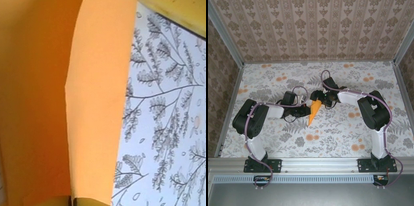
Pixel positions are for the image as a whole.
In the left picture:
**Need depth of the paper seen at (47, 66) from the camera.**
8.9 centimetres.

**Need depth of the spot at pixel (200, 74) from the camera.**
22.3 centimetres.

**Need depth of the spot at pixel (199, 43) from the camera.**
21.8 centimetres.

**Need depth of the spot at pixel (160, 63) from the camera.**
17.1 centimetres.

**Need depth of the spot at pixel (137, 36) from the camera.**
14.9 centimetres.

